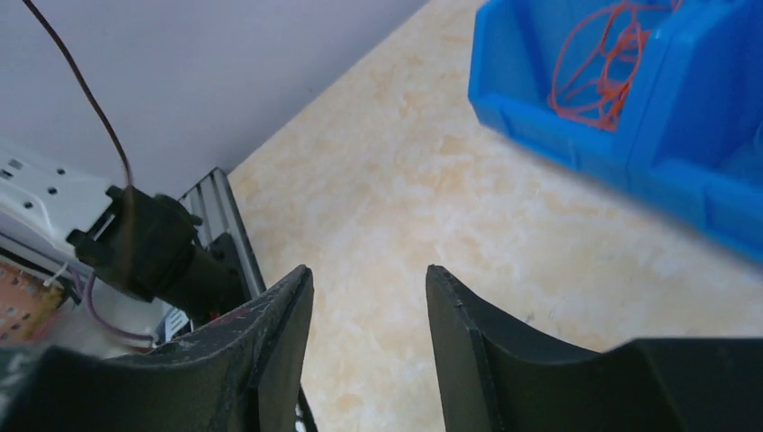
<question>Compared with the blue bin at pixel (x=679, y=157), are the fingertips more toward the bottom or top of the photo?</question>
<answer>Bottom</answer>
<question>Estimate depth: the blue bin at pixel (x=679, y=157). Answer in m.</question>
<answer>0.217 metres</answer>
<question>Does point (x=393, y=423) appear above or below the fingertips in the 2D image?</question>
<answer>Below</answer>
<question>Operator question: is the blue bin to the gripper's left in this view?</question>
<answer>No</answer>
